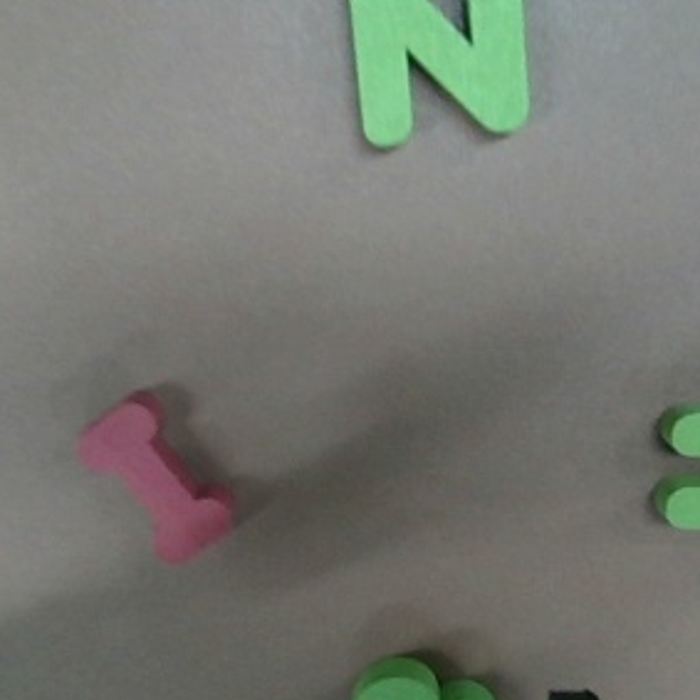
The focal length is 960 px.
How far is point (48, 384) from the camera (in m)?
0.188
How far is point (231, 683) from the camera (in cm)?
20.1
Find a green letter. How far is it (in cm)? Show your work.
Pixel: (478, 68)
Edge pixels: (354, 54), (524, 35)
Apparent size = √((524 − 354)² + (54 − 35)²) = 171 px
Actual size ≈ 2.9 cm
Depth = focal length × actual size / apparent size = 960 × 2.9 / 171 = 16.3 cm
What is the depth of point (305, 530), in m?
0.192
